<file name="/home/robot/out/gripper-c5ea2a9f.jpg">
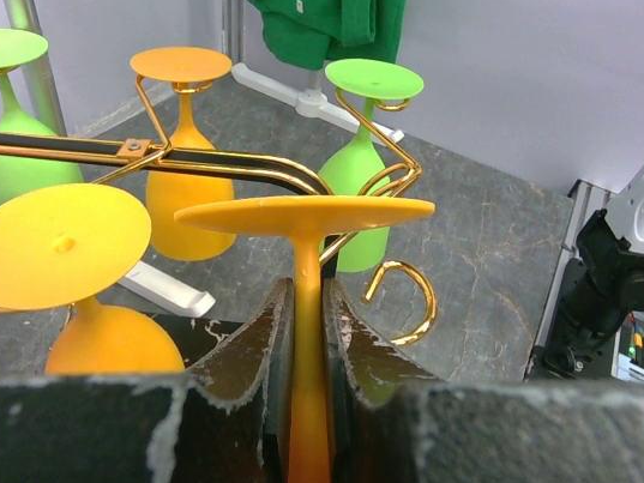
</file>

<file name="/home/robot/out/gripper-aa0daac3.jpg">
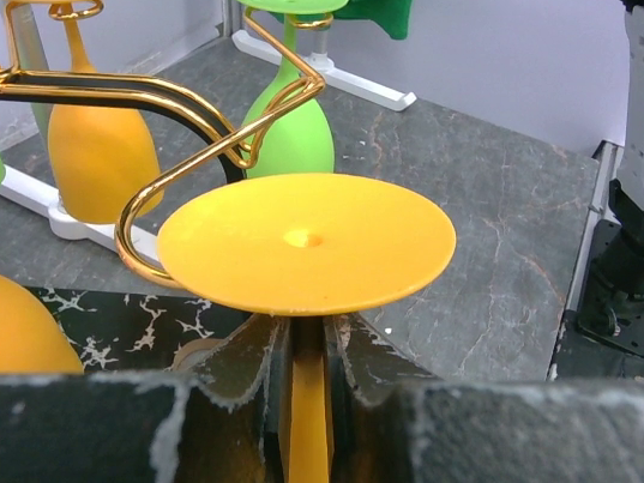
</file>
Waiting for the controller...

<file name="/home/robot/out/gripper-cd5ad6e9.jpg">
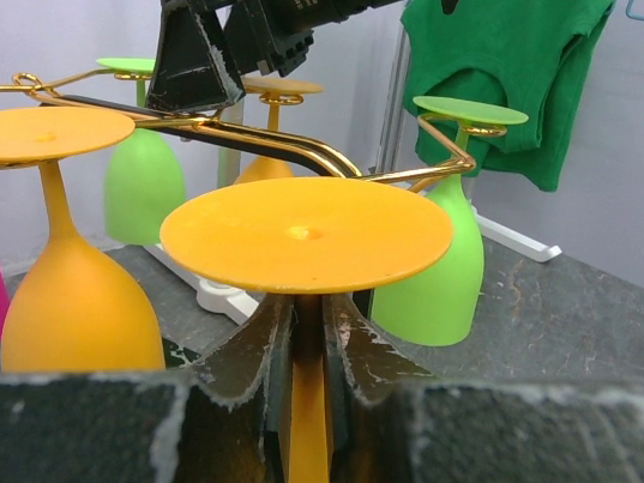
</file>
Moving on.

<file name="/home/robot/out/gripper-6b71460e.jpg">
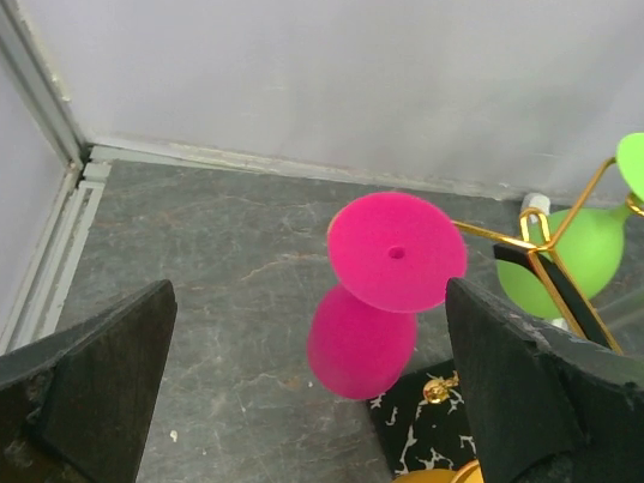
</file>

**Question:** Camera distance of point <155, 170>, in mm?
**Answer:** Roughly 608 millimetres.

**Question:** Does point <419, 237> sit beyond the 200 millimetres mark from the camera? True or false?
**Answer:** true

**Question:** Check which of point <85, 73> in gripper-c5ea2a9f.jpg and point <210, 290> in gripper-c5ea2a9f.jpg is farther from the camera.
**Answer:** point <85, 73> in gripper-c5ea2a9f.jpg

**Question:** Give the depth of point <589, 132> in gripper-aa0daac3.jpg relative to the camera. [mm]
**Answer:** I'd say 759 millimetres.

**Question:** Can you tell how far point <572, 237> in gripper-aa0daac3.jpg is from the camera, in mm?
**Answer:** 591 millimetres.

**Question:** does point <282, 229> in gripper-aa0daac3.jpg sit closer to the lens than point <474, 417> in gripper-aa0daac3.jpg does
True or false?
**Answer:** false

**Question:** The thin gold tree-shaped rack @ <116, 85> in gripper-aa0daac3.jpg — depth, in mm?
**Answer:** Estimated at 217 millimetres.

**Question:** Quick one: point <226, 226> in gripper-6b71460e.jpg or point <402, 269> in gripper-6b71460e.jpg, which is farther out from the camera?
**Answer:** It's point <226, 226> in gripper-6b71460e.jpg.

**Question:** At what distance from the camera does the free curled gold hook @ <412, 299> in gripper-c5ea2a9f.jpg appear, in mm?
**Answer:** Close to 579 millimetres.

